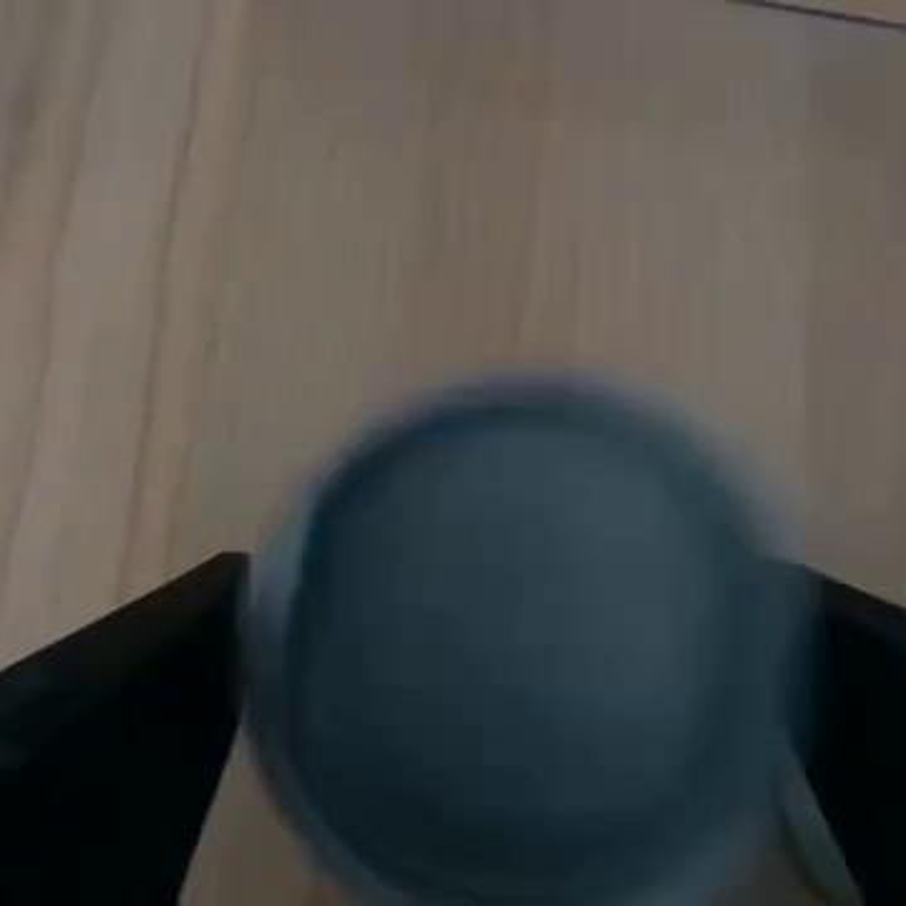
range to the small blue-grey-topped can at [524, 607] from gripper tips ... 0.2cm
